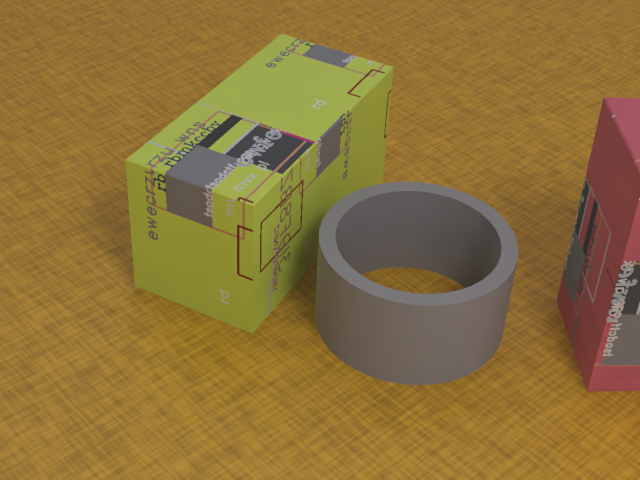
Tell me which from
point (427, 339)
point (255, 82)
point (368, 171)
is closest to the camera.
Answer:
point (427, 339)

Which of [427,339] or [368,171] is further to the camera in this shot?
[368,171]

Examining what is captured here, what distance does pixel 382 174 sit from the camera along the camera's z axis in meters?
0.623

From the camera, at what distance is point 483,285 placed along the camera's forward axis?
491 mm

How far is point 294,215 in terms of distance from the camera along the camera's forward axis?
20.78 inches

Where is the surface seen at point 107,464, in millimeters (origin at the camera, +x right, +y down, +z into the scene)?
(-88, 93, 465)

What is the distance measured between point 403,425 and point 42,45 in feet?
1.283

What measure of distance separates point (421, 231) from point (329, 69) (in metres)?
0.097

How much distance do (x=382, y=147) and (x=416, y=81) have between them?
0.421ft

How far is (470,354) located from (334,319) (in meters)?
0.063

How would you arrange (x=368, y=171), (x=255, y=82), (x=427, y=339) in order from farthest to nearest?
1. (x=368, y=171)
2. (x=255, y=82)
3. (x=427, y=339)

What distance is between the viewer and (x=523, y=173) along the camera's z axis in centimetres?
64.5

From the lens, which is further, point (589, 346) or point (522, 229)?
point (522, 229)

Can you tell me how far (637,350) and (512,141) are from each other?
20.8 cm

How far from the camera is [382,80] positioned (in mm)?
574

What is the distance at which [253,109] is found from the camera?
1.782ft

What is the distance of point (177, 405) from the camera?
492 mm

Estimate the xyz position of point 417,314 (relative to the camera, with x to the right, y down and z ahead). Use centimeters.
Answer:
(4.2, 3.2, 48.2)

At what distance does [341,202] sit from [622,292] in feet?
0.453

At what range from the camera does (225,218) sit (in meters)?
0.496

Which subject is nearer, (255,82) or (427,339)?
(427,339)

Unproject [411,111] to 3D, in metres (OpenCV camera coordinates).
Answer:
(0.056, -0.079, 0.693)

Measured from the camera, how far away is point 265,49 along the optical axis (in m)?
0.590
